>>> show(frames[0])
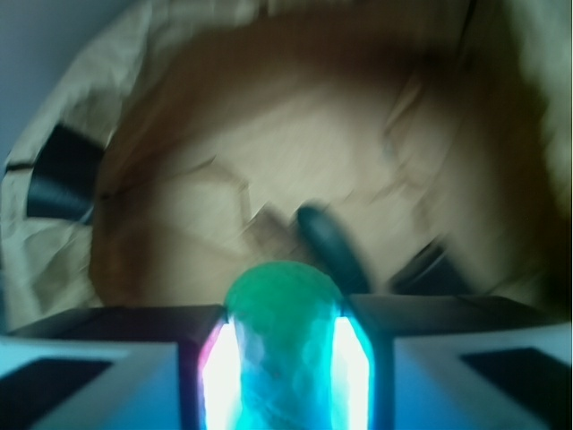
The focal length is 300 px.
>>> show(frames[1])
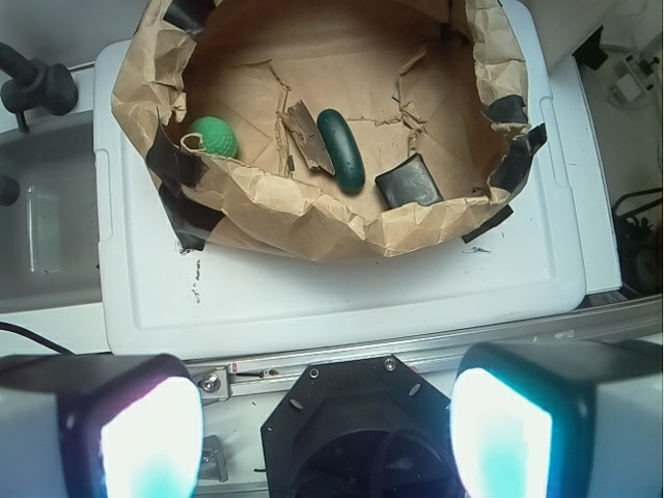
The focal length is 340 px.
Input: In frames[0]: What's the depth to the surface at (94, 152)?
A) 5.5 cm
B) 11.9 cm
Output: B) 11.9 cm
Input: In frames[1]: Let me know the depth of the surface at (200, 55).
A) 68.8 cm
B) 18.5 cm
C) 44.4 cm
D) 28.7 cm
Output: D) 28.7 cm
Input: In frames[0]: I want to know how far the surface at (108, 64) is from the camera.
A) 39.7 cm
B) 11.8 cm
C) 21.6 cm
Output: B) 11.8 cm
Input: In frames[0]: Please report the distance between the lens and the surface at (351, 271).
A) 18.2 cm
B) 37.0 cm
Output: A) 18.2 cm
